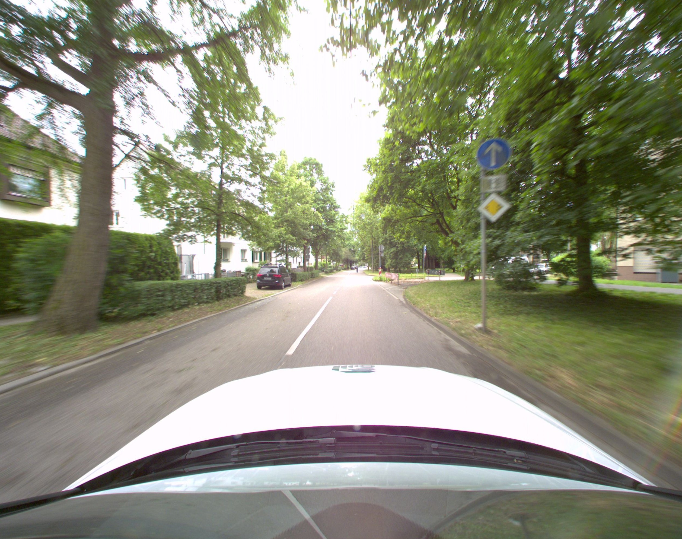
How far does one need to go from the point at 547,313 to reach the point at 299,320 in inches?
248

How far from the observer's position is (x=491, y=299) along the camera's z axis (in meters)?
8.51

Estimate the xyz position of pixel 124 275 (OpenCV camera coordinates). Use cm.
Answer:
(-532, 13, 669)

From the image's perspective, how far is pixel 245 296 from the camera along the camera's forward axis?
12.7m

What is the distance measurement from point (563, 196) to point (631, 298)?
14.5 feet

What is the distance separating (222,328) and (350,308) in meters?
4.20

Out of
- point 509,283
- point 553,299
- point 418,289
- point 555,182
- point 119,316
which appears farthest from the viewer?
point 418,289

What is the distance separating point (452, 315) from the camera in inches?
268

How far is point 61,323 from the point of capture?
16.3 feet

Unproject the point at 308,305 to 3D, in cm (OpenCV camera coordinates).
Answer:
(-127, 140, 1054)

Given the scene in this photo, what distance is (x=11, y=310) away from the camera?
7991mm

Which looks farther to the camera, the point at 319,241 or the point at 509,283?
the point at 319,241

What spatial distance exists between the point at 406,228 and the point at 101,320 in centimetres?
2234

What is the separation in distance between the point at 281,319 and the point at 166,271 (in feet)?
30.3

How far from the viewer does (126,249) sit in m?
6.90

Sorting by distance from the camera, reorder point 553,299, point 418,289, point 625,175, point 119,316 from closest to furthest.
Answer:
point 625,175 < point 119,316 < point 553,299 < point 418,289

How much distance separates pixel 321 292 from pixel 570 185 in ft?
38.6

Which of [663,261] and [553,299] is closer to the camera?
[663,261]

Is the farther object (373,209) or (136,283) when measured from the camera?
(373,209)

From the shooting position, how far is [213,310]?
350 inches

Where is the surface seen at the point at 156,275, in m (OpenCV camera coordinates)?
(-8.87, 0.26, 12.99)

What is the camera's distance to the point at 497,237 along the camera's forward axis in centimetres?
720

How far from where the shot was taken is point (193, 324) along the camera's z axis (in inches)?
290
